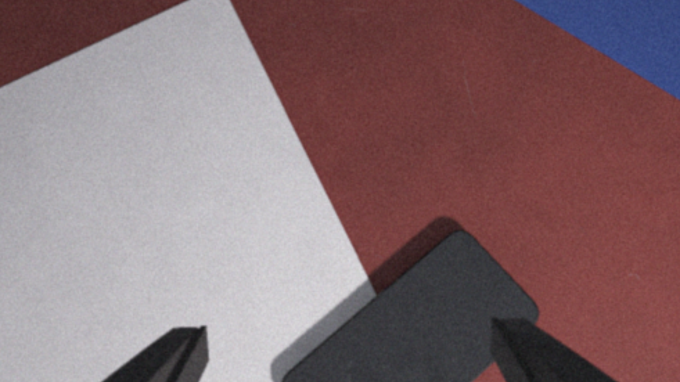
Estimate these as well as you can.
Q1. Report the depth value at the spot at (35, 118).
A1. I'd estimate 41.7 cm.

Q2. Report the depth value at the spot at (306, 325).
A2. I'd estimate 34.4 cm.

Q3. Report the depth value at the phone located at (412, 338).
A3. I'd estimate 32.6 cm.

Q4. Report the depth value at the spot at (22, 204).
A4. I'd estimate 39.5 cm.

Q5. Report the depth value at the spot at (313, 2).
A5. I'd estimate 42.0 cm.

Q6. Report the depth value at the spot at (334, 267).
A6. I'd estimate 35.3 cm.

